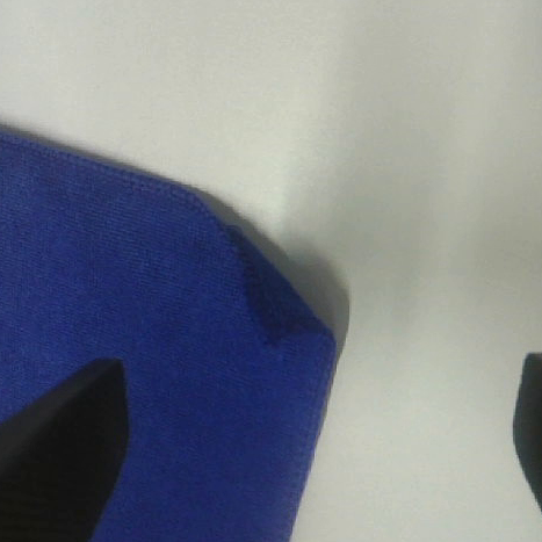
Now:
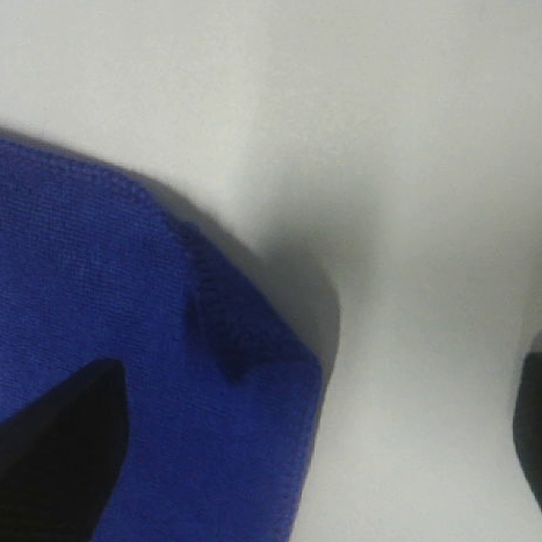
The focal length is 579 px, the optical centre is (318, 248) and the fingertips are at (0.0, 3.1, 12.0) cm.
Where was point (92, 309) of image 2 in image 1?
[148, 296]
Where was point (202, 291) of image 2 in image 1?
[246, 277]
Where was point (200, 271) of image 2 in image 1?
[244, 261]
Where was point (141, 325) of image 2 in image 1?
[188, 310]
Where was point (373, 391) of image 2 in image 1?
[378, 363]
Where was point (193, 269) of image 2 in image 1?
[238, 260]
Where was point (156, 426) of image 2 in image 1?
[194, 397]
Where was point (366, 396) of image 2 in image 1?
[372, 367]
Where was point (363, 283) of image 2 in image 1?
[372, 275]
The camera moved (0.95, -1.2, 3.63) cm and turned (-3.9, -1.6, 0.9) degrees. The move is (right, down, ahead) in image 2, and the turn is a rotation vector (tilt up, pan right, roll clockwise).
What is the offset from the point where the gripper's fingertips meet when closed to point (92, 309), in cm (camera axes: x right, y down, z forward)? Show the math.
Match in image 1: (148, 296)
Lens distortion: small
Corrected for the turn = (148, 296) rotated by (3.9, 1.6, -0.9) degrees = (166, 259)
Parallax in x = 166 - 92 = 74 px
Pixels from centre = 166 - 318 = -152 px
Depth = (focal length * move right - pixels from centre * move ahead) / parallax = (579 * 0.95 - (-152) * 3.63) / 74 = (550.05 - (-551.76)) / 74 = 1101.81 / 74 = 14.9 cm
Right of the camera = (x - centre x) * depth / focal length = (92 - 318) * 14.9 / 579 = -5.8 cm
Down from the camera = (y - centre y) * depth / focal length = (309 - 248) * 14.9 / 579 = 1.6 cm
From the fingertips = (right, down, depth) - fingertips = (-5.8, 1.6, 14.9) - (0.0, 3.1, 12.0) = (-5.8, -1.5, 2.9) cm
Would the fingertips close on that exact spot? no
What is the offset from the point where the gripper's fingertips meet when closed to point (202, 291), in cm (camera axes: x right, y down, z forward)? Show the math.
Match in image 1: (246, 277)
Lens distortion: small
Corrected for the turn = (246, 277) rotated by (3.9, 1.6, -0.9) degrees = (263, 239)
Parallax in x = 263 - 202 = 61 px
Pixels from centre = 263 - 318 = -55 px
Depth = (focal length * move right - pixels from centre * move ahead) / parallax = (579 * 0.95 - (-55) * 3.63) / 61 = (550.05 - (-199.65)) / 61 = 749.7 / 61 = 12.3 cm
Right of the camera = (x - centre x) * depth / focal length = (202 - 318) * 12.3 / 579 = -2.5 cm
Down from the camera = (y - centre y) * depth / focal length = (291 - 248) * 12.3 / 579 = 0.9 cm
From the fingertips = (right, down, depth) - fingertips = (-2.5, 0.9, 12.3) - (0.0, 3.1, 12.0) = (-2.5, -2.2, 0.3) cm
Would the fingertips close on that exact spot? no
